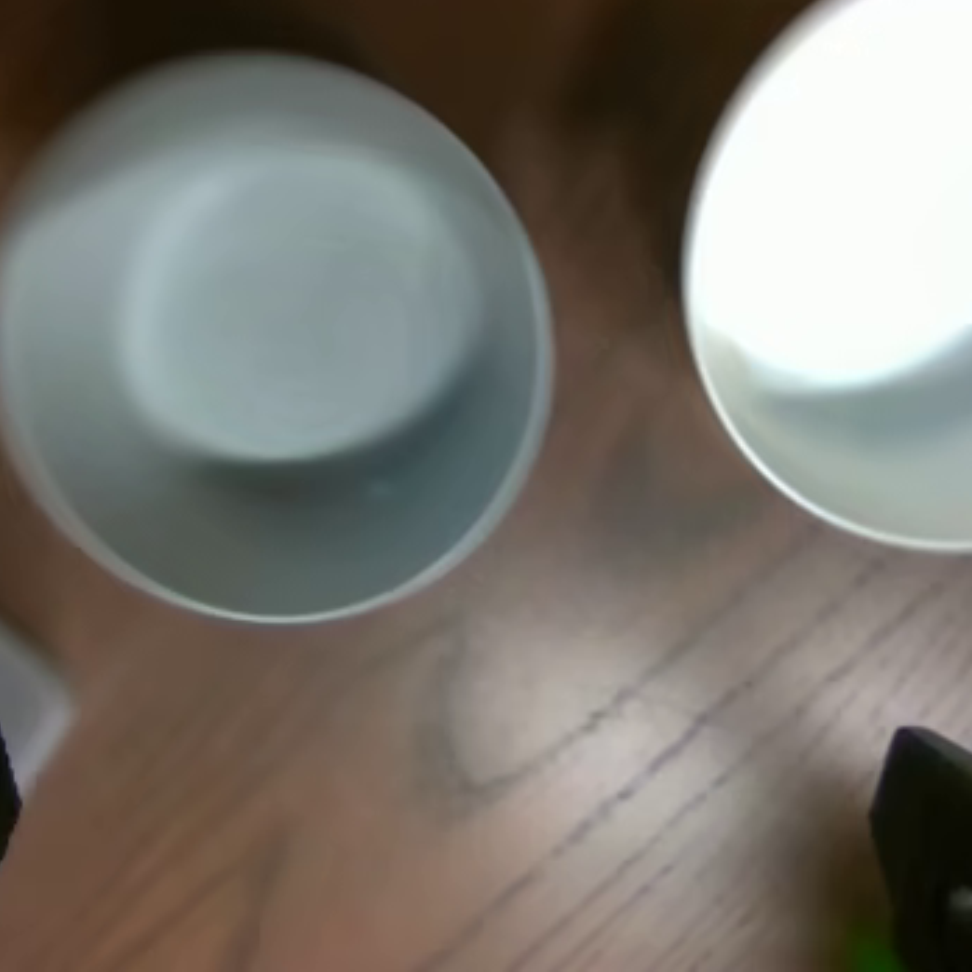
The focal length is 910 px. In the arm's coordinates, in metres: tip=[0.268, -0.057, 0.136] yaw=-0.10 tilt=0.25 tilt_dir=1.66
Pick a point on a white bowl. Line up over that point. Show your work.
White bowl: pixel (266, 314)
Spot straight below the gripper: (459, 495)
Gap right in the image ~ -0.051 m
Gap up in the image ~ 0.047 m
Image right, in the arm's axes = (cos(yaw), sin(yaw)) = (cos(-0.10), sin(-0.10)) = (0.995, -0.100)
Image up, in the arm's axes = (-sin(yaw), cos(yaw)) = (0.100, 0.995)
Move = gap right * image right + gap up * image up = -0.051 * (0.995, -0.100) + 0.047 * (0.100, 0.995) = (-0.046, 0.052) m
Goal = tip + move = (0.268, -0.057) + (-0.046, 0.052) = (0.222, -0.005) m
Distance to move = sqrt((-0.046)**2 + 0.052**2) = 0.069 m
Lined up before the move (within 0.02 m)? 0.069 >= 0.02, so no
